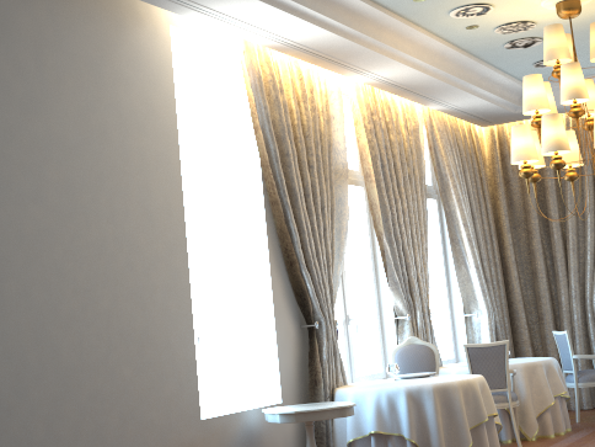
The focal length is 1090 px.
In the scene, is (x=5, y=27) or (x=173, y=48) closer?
(x=5, y=27)

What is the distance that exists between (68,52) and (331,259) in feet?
13.0

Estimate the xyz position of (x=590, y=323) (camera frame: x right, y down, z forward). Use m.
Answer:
(3.97, 1.34, 15.04)

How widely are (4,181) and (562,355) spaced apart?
877 centimetres

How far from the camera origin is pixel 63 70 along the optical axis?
308 inches

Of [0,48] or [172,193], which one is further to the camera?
[172,193]

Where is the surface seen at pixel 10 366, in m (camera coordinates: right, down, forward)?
(-1.84, 0.91, 6.97)

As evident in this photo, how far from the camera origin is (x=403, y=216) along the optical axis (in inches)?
505

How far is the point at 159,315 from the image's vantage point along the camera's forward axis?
8504 mm

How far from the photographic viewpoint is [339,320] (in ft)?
38.8

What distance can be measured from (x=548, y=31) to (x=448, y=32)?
1367 mm

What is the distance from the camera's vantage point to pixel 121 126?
329 inches

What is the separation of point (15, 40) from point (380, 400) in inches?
184

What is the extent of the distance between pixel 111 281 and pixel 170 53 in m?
2.18

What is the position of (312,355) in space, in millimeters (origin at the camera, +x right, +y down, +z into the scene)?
(143, 1251, 10487)

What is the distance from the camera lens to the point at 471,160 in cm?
1518

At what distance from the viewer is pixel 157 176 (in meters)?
8.72

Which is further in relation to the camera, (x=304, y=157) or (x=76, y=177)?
(x=304, y=157)

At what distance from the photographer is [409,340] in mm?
11758

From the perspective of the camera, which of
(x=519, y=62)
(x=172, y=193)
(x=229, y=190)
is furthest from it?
(x=519, y=62)

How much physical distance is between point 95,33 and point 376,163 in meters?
4.92

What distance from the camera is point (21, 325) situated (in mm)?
7106

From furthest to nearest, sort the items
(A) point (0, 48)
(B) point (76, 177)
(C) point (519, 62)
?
(C) point (519, 62), (B) point (76, 177), (A) point (0, 48)
